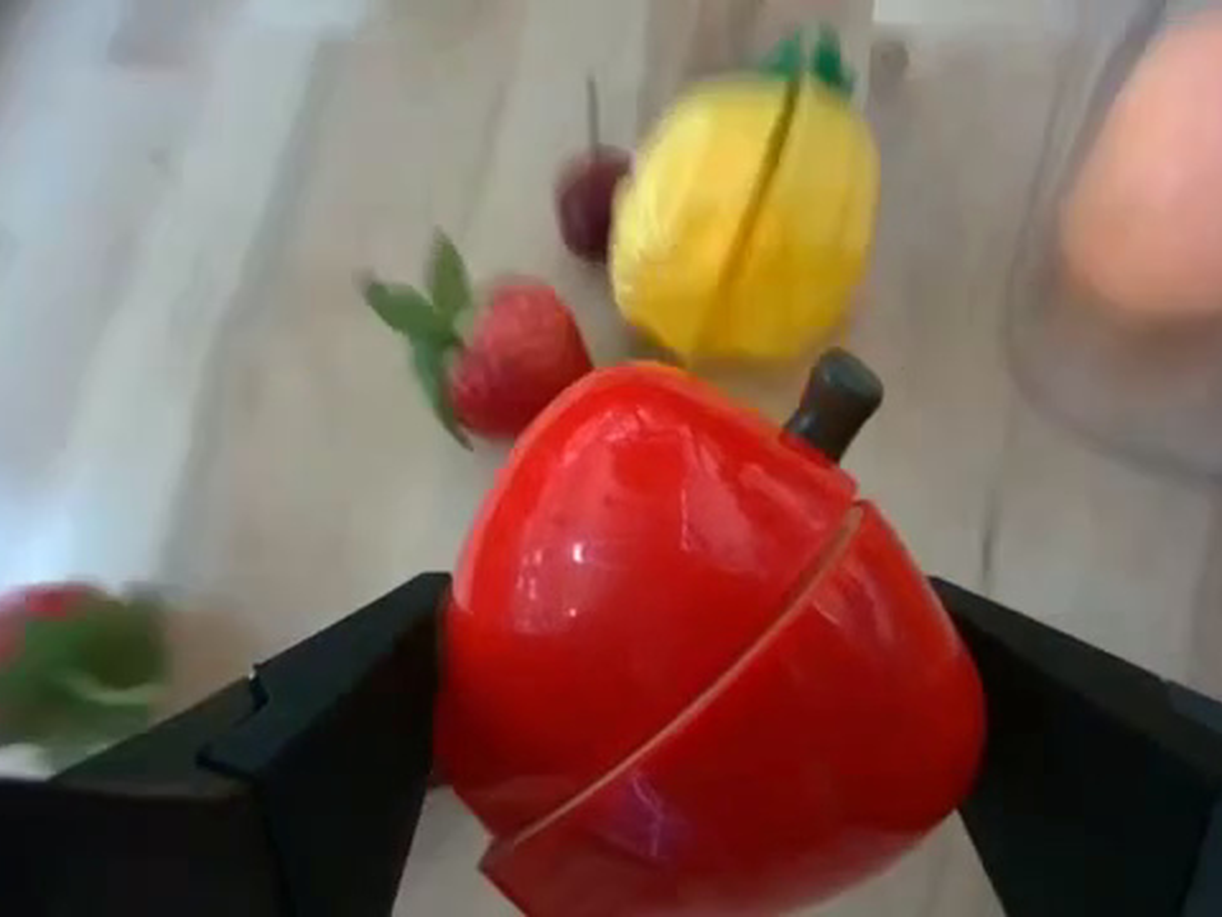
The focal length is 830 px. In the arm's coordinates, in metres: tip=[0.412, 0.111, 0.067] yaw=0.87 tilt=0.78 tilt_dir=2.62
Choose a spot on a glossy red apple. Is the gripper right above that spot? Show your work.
Glossy red apple: at (711, 648)
Where the gripper would land: (679, 610)
Offset right in the image ≈ 0.006 m
Offset up in the image ≈ -0.013 m
Image right, in the arm's axes = (cos(yaw), sin(yaw)) = (cos(0.87), sin(0.87)) = (0.645, 0.764)
Image up, in the arm's axes = (-sin(yaw), cos(yaw)) = (-0.764, 0.645)
Move = offset right × image right + offset up × image up = 0.006 × (0.645, 0.764) + (-0.013) × (-0.764, 0.645) = (0.014, -0.004) m
New position = tip + move = (0.412, 0.111) + (0.014, -0.004) = (0.426, 0.107) m
Length of the move = √(0.014² + (-0.004)²) = 0.015 m
Lined up (within 0.02 m)? 0.015 < 0.02, so yes
